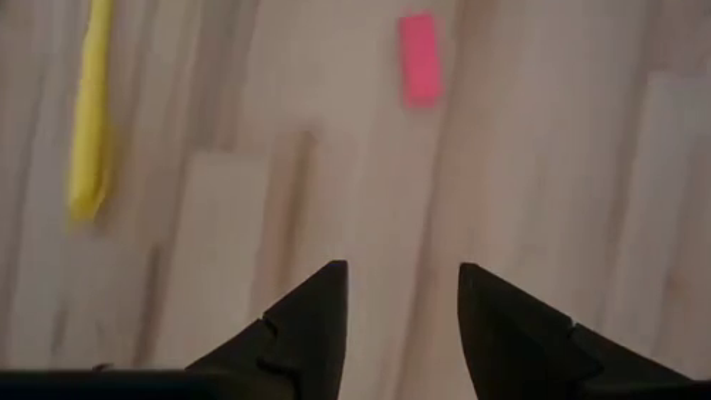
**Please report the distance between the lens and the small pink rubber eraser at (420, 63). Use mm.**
Around 264 mm.

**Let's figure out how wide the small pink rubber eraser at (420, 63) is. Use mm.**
Close to 22 mm.

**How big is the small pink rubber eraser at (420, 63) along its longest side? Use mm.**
close to 53 mm

